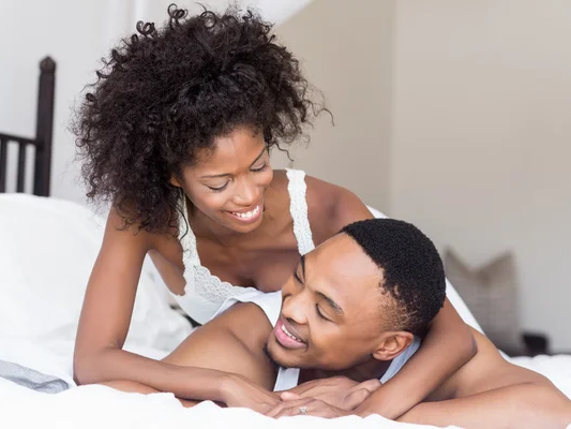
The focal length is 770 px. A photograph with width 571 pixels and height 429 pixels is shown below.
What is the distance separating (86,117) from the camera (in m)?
1.42

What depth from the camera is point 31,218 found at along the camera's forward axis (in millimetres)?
2042

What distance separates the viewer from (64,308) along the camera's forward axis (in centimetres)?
193

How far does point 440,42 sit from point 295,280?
3.28 meters

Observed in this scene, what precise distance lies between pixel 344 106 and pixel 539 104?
97 cm

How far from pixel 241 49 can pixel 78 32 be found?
1453 mm

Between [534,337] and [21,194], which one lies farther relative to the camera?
[534,337]

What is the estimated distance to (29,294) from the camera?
1877 mm

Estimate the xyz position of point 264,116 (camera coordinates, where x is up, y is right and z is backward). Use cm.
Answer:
(17, -4, -133)

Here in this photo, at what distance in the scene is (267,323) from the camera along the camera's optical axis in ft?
4.66

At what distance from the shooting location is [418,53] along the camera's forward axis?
4303 mm

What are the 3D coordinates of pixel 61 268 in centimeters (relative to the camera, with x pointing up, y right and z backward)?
(-14, -58, -202)

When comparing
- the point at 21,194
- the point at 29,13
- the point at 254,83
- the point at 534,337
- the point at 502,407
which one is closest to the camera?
the point at 502,407

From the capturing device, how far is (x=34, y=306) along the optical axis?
1864 millimetres

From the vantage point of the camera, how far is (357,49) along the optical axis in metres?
4.03

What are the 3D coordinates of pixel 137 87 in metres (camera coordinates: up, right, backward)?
(0.21, -0.25, -1.30)

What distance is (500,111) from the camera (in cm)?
397

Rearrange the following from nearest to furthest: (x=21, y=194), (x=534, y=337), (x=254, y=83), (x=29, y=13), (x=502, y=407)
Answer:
(x=502, y=407) < (x=254, y=83) < (x=21, y=194) < (x=29, y=13) < (x=534, y=337)

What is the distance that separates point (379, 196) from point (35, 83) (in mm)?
2211

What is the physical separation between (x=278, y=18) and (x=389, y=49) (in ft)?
7.34

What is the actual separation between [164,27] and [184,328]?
3.27 feet

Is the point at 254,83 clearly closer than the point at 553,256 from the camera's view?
Yes

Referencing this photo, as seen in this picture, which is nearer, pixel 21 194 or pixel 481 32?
pixel 21 194
